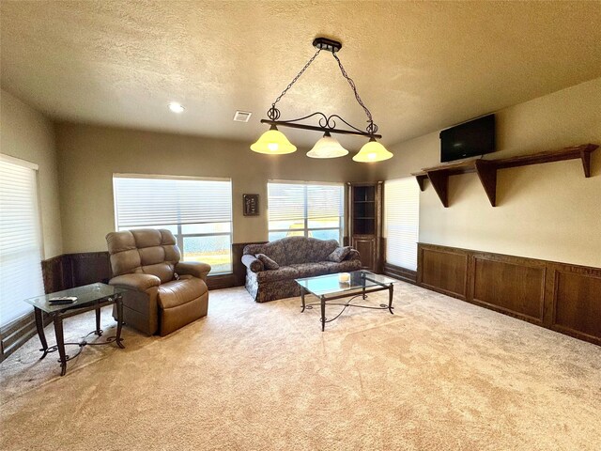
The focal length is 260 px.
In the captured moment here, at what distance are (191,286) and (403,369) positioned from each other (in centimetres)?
247

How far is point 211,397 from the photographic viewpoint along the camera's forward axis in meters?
1.89

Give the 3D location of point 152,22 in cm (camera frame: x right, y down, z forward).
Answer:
(-99, -137, 175)

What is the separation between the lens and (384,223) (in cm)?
554

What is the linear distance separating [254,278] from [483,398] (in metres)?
2.99

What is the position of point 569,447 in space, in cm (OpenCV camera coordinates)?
(154, 127, 148)

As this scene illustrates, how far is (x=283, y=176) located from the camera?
5.02 meters

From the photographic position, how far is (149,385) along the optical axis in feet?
6.66

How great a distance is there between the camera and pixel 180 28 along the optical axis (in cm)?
182

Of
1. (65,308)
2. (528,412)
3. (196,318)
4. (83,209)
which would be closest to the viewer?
(528,412)

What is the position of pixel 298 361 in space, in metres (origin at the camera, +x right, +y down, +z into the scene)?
(-0.02, 1.23, 2.35)

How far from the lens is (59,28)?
5.91ft

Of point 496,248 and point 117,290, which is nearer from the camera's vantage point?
point 117,290

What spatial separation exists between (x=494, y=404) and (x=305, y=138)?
162 inches

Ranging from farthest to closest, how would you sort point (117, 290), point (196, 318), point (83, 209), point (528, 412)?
point (83, 209)
point (196, 318)
point (117, 290)
point (528, 412)

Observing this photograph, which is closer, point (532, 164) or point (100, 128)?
point (532, 164)

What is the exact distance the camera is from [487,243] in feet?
11.9

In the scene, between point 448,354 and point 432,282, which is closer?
point 448,354

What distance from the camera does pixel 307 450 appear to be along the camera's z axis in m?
1.47

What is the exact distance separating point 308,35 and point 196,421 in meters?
2.77

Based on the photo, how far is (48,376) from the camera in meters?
2.15

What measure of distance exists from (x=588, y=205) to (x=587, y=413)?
6.73 ft

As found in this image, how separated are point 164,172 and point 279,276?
2.51 meters
